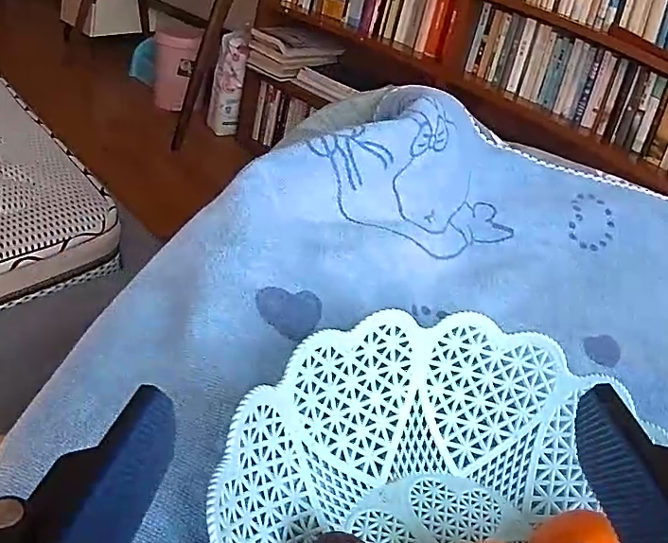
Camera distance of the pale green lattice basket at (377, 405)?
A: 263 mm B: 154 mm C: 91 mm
A
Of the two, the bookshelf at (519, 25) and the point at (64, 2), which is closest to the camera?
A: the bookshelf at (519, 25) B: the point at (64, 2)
A
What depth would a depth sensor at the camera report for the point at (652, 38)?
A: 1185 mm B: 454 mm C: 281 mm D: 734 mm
A
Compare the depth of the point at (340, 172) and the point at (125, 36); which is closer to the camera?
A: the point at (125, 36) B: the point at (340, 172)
B
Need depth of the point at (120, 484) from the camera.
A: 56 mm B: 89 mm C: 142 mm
B
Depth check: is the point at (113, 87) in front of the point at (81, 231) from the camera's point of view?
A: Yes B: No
B
